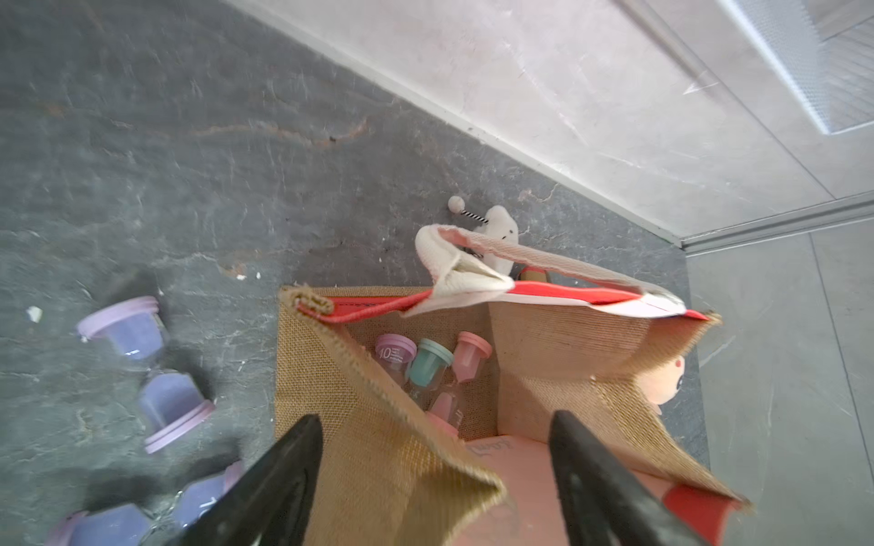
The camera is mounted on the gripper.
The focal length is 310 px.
Centering the tool tip on the canvas bag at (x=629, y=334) calls for a sideways translation of 129 millimetres to the right.
Depth-wise, along the approach, the canvas bag lies in front of the fingers by 99 millimetres.
